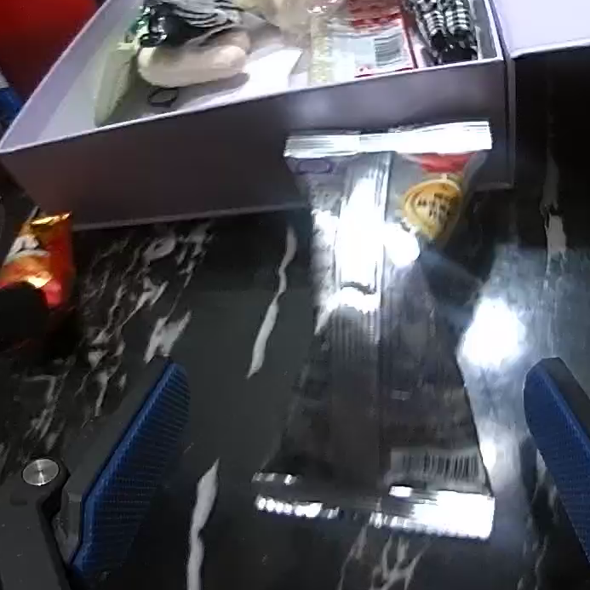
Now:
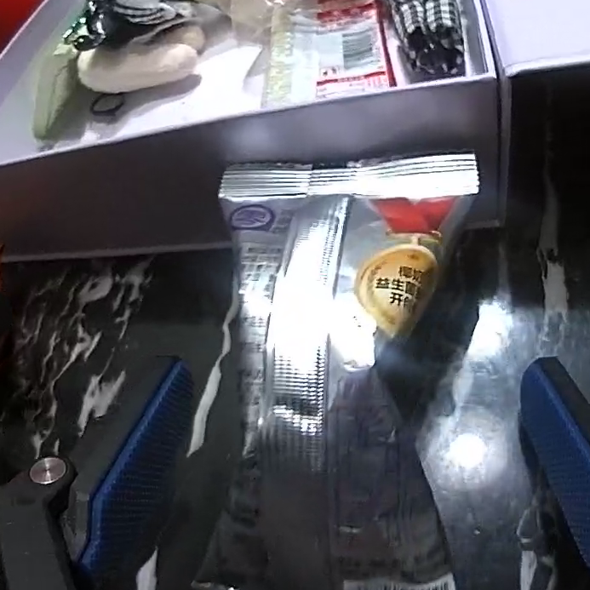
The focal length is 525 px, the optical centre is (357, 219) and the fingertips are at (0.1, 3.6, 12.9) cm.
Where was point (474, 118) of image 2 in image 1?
[487, 94]
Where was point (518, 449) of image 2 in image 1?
[528, 364]
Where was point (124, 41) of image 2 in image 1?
[182, 41]
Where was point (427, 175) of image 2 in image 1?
[451, 136]
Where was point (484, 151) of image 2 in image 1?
[496, 119]
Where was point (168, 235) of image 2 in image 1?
[226, 201]
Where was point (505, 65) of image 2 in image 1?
[510, 51]
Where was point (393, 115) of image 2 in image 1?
[423, 90]
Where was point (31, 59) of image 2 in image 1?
[92, 56]
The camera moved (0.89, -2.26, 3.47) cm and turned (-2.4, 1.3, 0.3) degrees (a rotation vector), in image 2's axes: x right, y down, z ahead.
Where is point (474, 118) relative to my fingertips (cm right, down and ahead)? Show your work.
Same point in image 1: (487, 94)
Lens distortion: too large to triangulate
Depth ≈ 12.6 cm
Right of the camera = (x - centre x) · depth / focal length = (474 - 357) · 12.6 / 525 = 2.8 cm
Down from the camera = (y - centre y) · depth / focal length = (118 - 219) · 12.6 / 525 = -2.4 cm
Offset = (right, down, depth) - fingertips = (2.8, -2.4, 12.6) - (0.1, 3.6, 12.9) = (2.7, -6.0, -0.3) cm
Is that point where the fingertips would close? no
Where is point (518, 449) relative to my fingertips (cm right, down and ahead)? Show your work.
Same point in image 1: (528, 364)
Lens distortion: too large to triangulate
Depth ≈ 12.0 cm
Right of the camera ≈ 4.1 cm
Down from the camera ≈ 5.8 cm
Offset = (right, down, depth) - fingertips = (4.1, 5.8, 12.0) - (0.1, 3.6, 12.9) = (4.0, 2.2, -0.9) cm
Is that point where the fingertips would close? no
